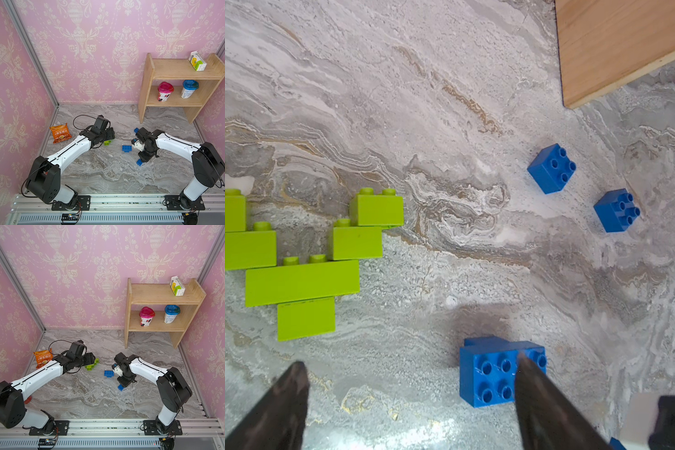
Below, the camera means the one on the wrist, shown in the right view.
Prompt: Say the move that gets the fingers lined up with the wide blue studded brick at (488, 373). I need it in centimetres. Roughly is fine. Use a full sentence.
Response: You point straight at the wide blue studded brick at (488, 373) after moving 5 centimeters right and 10 centimeters down.

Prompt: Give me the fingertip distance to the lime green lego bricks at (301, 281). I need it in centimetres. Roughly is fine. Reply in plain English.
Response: Distance from the fingertips to the lime green lego bricks at (301, 281): 11 centimeters.

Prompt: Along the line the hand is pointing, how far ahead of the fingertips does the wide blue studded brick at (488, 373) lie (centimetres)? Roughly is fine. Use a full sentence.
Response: For the fingertips to be even with the wide blue studded brick at (488, 373), the arm must advance 7 centimeters.

